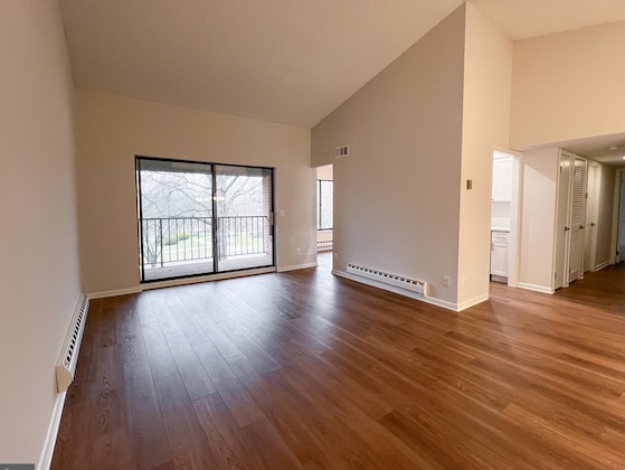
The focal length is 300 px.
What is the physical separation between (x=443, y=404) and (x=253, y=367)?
1346 mm

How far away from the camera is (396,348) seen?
2675 mm

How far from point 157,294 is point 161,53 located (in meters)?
3.09

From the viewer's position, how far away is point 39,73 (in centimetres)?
179

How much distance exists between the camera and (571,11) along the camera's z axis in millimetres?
3128

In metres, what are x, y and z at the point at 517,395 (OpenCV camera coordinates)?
(1.34, 1.05, 2.05)

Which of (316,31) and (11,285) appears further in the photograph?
(316,31)

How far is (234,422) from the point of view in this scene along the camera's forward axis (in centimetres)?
177

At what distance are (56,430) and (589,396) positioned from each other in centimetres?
326

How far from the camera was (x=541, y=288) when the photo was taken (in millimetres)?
4371

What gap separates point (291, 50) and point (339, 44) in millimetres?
599

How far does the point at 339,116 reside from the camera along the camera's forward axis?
5.07 metres

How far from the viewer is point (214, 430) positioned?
5.62 ft

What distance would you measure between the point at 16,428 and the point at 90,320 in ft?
8.30

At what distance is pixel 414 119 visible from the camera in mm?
3839

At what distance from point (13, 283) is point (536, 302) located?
4900mm

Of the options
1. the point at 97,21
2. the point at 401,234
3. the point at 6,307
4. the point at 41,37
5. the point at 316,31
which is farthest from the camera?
the point at 401,234

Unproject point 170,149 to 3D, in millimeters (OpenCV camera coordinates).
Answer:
(-2138, -1291, 4396)

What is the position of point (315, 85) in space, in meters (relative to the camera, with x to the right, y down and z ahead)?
(0.04, -2.24, 4.40)

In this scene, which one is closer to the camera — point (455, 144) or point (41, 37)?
point (41, 37)

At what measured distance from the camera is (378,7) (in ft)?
10.3

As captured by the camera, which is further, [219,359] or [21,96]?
[219,359]

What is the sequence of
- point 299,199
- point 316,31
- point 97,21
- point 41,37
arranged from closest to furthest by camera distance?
1. point 41,37
2. point 97,21
3. point 316,31
4. point 299,199
